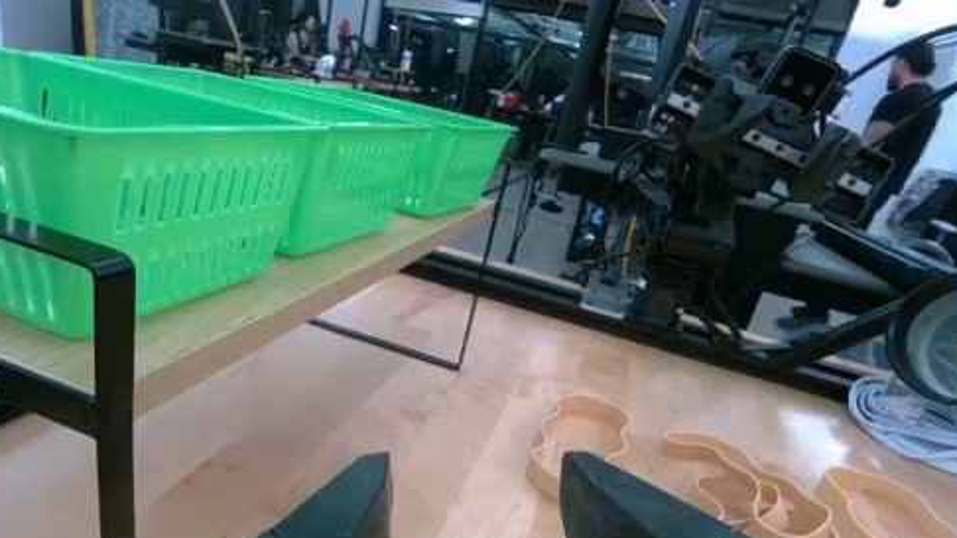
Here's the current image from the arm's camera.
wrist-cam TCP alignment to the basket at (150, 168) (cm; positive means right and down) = -8, -5
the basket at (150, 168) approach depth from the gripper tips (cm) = 7
